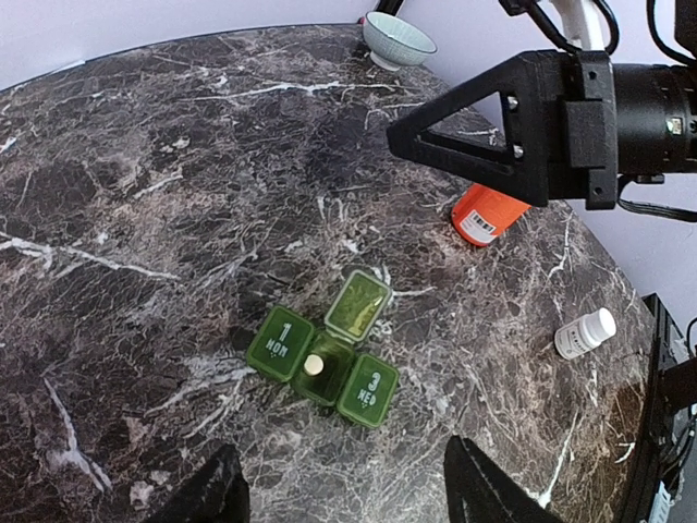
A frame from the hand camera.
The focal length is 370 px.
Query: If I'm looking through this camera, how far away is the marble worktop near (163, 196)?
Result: about 9.8 inches
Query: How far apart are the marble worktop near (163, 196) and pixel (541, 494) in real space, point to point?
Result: about 14.8 inches
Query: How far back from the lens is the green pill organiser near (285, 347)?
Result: about 8.0 inches
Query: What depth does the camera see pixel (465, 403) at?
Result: about 10.0 inches
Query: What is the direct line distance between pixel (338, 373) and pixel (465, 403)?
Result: about 4.4 inches
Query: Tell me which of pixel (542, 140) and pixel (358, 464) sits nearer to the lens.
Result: pixel (542, 140)
